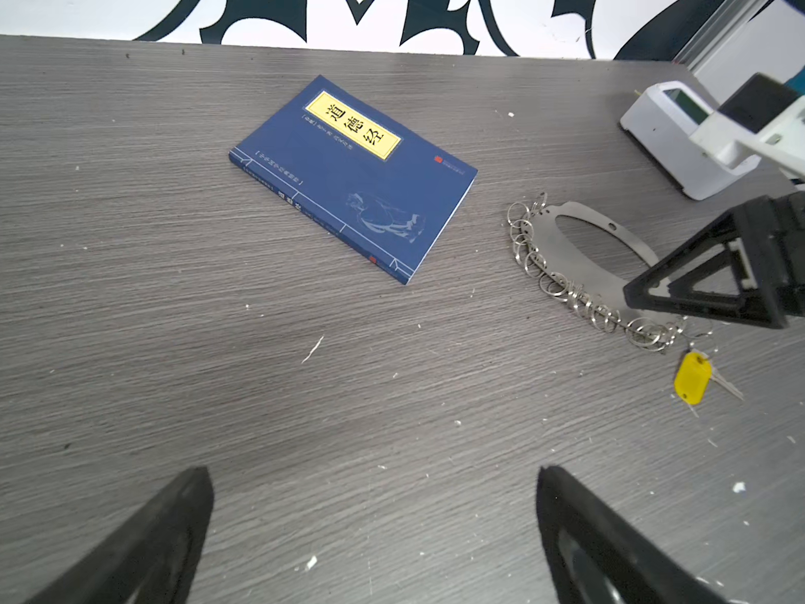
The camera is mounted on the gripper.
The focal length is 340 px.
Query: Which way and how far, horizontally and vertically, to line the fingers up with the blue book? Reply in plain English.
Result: I'd say 9 mm right and 32 mm up.
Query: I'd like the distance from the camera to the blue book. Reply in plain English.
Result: That's 305 mm.
